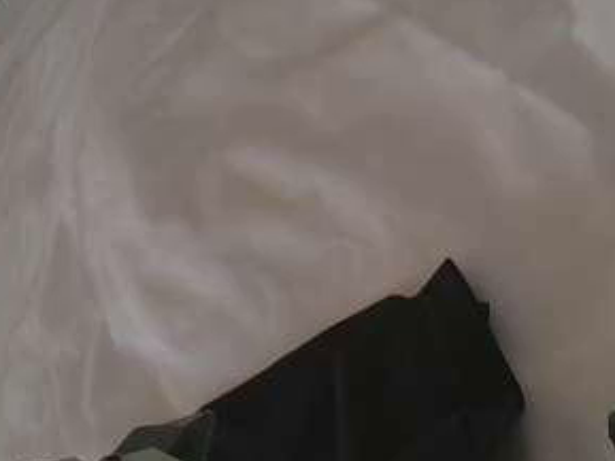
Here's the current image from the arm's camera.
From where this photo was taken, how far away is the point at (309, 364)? around 37.5 centimeters
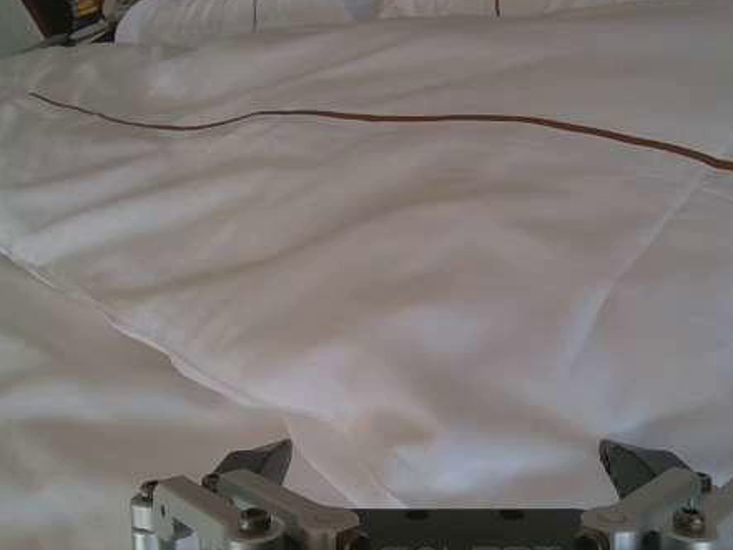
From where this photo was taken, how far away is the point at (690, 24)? around 33.6 centimeters
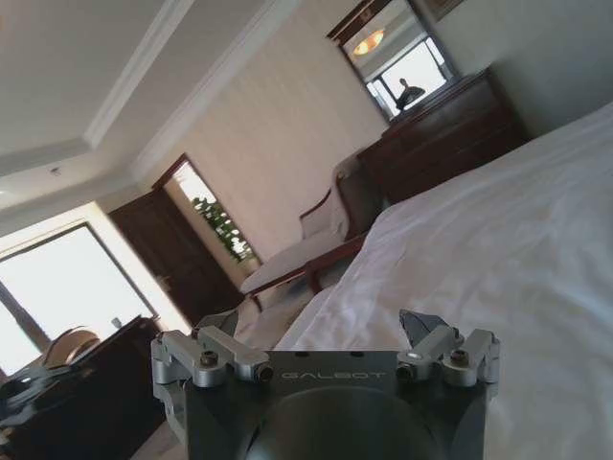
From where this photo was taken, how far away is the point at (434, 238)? around 100.3 centimeters
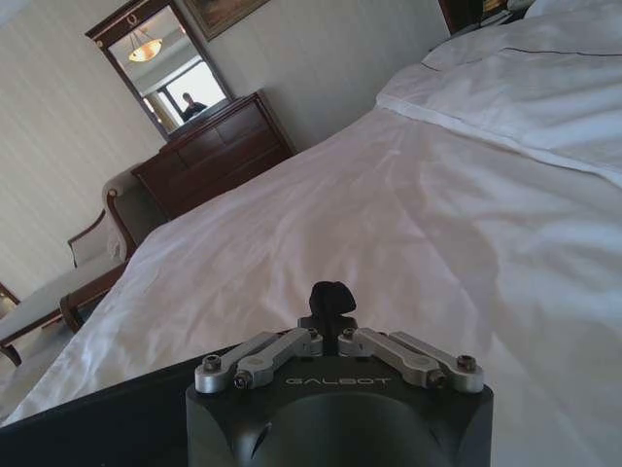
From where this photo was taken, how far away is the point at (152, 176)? around 293.6 centimeters
